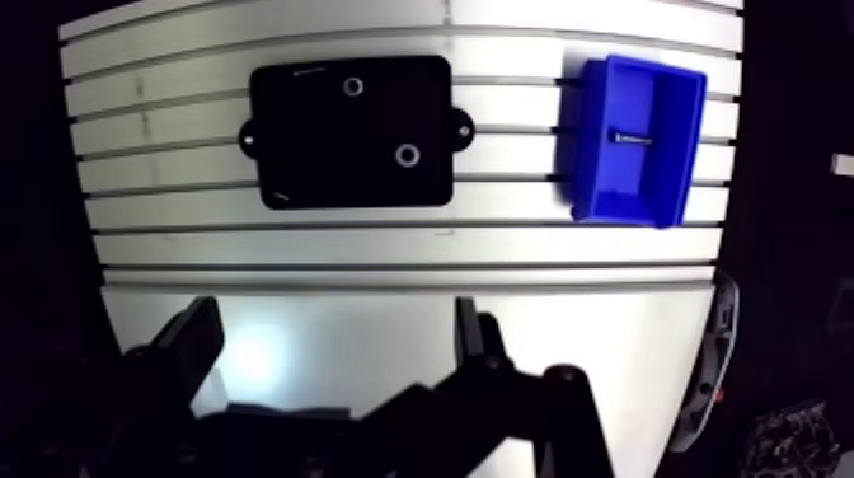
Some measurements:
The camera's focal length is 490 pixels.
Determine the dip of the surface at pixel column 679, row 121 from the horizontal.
82 degrees
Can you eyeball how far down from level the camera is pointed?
70 degrees
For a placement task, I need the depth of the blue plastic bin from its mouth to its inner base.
7.1 centimeters
